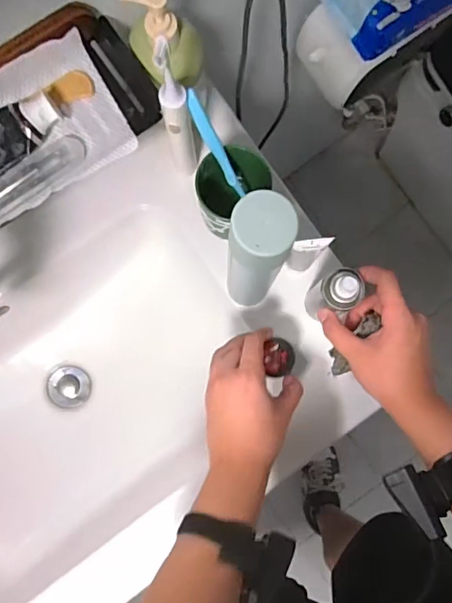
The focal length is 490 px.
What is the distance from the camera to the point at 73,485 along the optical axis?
0.710 metres

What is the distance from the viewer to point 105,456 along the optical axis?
728 millimetres

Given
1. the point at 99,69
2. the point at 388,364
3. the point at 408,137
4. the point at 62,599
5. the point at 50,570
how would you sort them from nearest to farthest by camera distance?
the point at 388,364, the point at 99,69, the point at 62,599, the point at 50,570, the point at 408,137

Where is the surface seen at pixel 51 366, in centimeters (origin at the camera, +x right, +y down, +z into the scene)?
(-25.6, 9.8, 73.7)

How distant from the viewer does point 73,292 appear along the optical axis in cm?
72.7

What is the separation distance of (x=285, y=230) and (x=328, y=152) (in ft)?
3.793

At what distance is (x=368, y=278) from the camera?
1.632 ft

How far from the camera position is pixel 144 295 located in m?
0.740

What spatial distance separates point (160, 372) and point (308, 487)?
2.364 ft

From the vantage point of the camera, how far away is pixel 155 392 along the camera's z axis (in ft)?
2.452

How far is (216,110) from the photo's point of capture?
2.077 ft

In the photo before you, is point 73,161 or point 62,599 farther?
point 62,599

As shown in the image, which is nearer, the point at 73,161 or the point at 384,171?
the point at 73,161

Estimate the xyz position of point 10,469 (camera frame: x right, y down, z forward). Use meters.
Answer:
(-0.304, 0.239, 0.696)

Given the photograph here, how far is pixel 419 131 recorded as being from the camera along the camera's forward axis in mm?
1159

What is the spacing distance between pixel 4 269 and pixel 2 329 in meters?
0.114

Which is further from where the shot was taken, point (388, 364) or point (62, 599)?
point (62, 599)

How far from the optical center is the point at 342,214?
1.473 meters

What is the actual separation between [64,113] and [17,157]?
6.3 centimetres

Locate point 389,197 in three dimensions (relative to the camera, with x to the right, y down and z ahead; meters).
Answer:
(0.477, -0.297, 1.423)

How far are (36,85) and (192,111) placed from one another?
149mm

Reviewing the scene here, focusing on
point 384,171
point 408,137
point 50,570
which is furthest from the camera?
point 384,171

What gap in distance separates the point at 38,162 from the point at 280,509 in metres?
1.154
